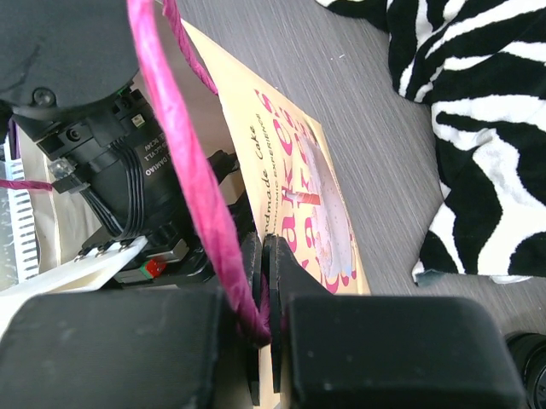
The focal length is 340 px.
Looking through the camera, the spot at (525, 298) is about forty-two centimetres away.
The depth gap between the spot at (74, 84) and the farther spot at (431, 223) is thirty-five centimetres.
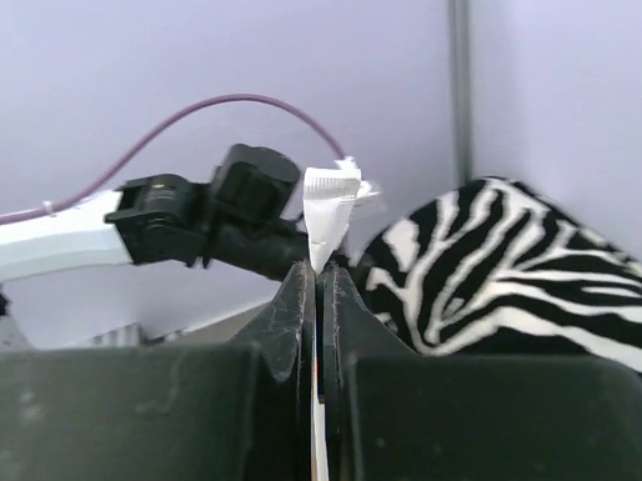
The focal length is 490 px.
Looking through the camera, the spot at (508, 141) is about eighty-three centimetres away.
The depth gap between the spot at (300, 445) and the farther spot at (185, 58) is sixty-six centimetres.
